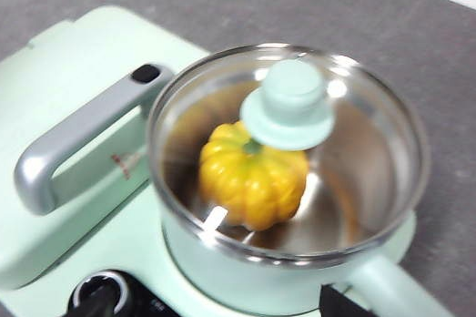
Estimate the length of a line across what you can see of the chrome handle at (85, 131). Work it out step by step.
Actual size ≈ 13.0 cm
Opposite edges: (22, 197), (153, 63)
Size in pixels = √((153 − 22)² + (197 − 63)²) = 187 px
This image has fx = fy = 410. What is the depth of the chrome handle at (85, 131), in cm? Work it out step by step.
Distance = focal length × actual size / size in pixels = 410 × 13.0 / 187 = 28.5 cm
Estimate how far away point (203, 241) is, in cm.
20.8
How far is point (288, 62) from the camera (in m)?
0.204
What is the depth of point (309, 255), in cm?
19.3
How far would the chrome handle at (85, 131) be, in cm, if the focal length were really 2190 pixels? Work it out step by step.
Distance = focal length × actual size / size in pixels = 2190 × 13.0 / 187 = 152.2 cm
